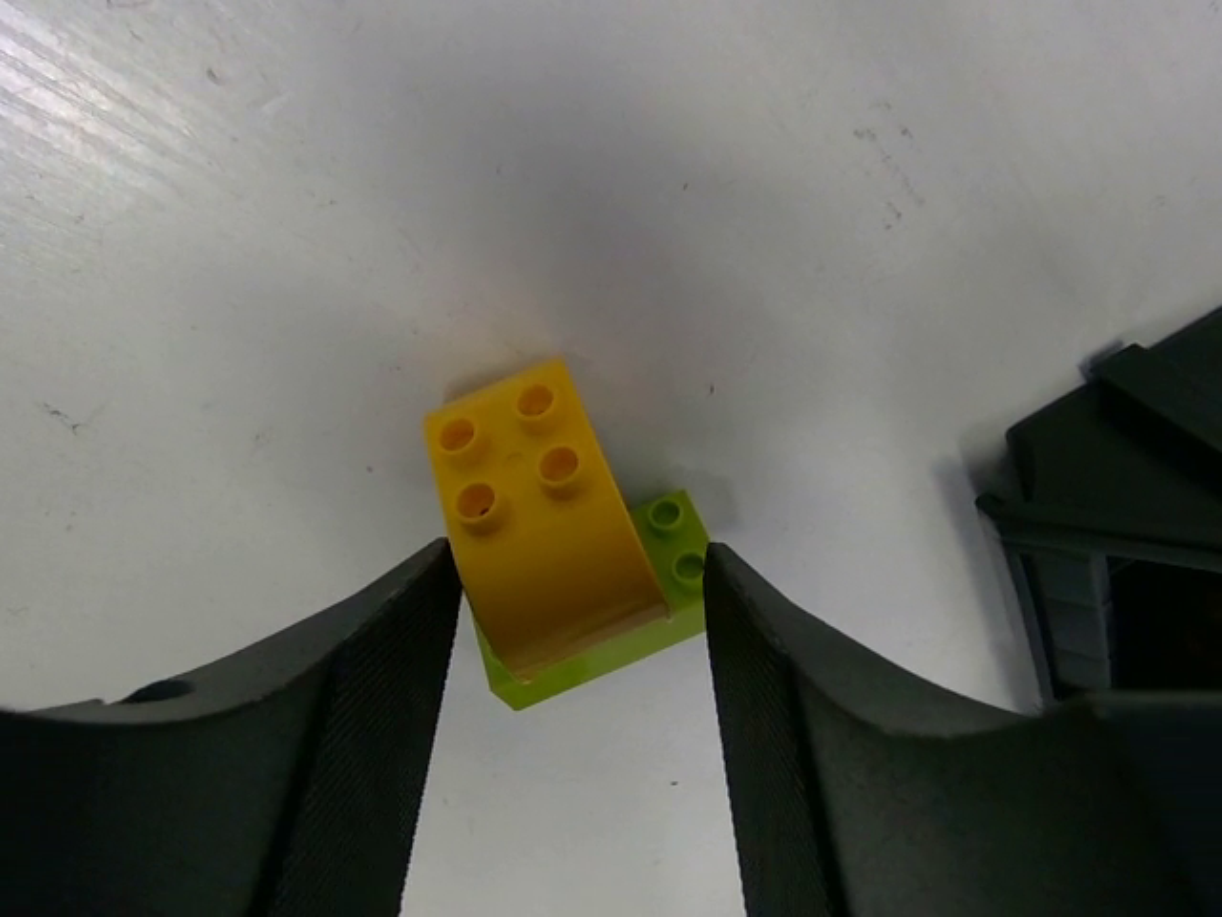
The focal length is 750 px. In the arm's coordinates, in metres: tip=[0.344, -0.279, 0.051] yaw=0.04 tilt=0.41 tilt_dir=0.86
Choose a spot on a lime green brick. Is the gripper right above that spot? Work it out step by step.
Lime green brick: pixel (669, 524)
Spot straight below the gripper: (578, 552)
Error right in the image: about 0.029 m
Error up in the image: about -0.018 m (measured parallel to the ground, though from here the point appears above the landing spot)
Image right, in the arm's axes = (cos(yaw), sin(yaw)) = (cos(0.04), sin(0.04)) = (0.999, 0.040)
Image up, in the arm's axes = (-sin(yaw), cos(yaw)) = (-0.040, 0.999)
Move = error right * image right + error up * image up = 0.029 * (0.999, 0.040) + (-0.018) * (-0.040, 0.999) = (0.030, -0.017) m
Goal = tip + move = (0.344, -0.279) + (0.030, -0.017) = (0.374, -0.296) m
Distance to move = sqrt(0.030^2 + (-0.017)^2) = 0.034 m
Lined up (within 0.02 m)? 0.034 >= 0.02, so no
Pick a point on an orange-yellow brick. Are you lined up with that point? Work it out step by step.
Orange-yellow brick: pixel (548, 554)
Spot straight below the gripper: (578, 552)
Error right in the image: about -0.008 m
Error up in the image: about 0.012 m
Image right, in the arm's axes = (cos(yaw), sin(yaw)) = (cos(0.04), sin(0.04)) = (0.999, 0.040)
Image up, in the arm's axes = (-sin(yaw), cos(yaw)) = (-0.040, 0.999)
Move = error right * image right + error up * image up = -0.008 * (0.999, 0.040) + 0.012 * (-0.040, 0.999) = (-0.008, 0.012) m
Goal = tip + move = (0.344, -0.279) + (-0.008, 0.012) = (0.336, -0.267) m
Distance to move = sqrt((-0.008)^2 + 0.012^2) = 0.014 m
Lined up (within 0.02 m)? 0.014 < 0.02, so yes
